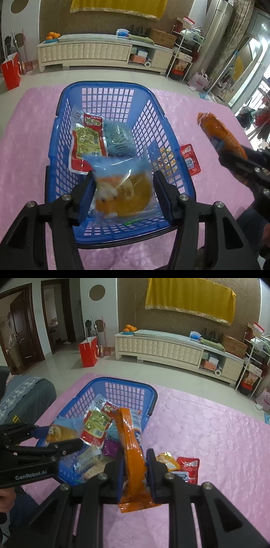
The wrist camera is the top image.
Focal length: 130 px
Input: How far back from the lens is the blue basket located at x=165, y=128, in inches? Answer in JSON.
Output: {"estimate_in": 8.0}
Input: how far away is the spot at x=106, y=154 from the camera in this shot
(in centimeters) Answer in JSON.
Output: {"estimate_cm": 23.8}
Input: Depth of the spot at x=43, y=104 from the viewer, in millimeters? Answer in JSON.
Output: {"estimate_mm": 319}
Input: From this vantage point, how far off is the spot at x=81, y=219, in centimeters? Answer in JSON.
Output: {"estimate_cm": 5.7}
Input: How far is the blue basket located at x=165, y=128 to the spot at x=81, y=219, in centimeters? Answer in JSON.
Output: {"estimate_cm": 17.7}
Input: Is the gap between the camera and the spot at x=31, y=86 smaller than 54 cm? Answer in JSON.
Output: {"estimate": false}
